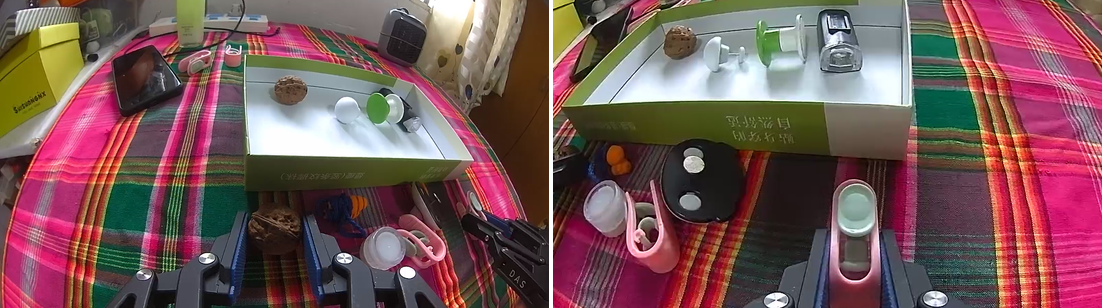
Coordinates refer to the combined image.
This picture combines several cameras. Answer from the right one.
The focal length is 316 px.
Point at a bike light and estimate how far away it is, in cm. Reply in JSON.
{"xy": [841, 43], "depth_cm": 19.1}
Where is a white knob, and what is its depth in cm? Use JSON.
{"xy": [719, 53], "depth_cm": 20.6}
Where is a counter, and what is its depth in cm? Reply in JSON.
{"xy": [1084, 186], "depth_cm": 14.0}
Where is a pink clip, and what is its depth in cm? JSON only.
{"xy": [855, 241], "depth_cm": 11.5}
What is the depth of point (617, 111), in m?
0.152
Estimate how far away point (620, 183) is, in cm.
15.8
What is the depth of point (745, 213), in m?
0.144
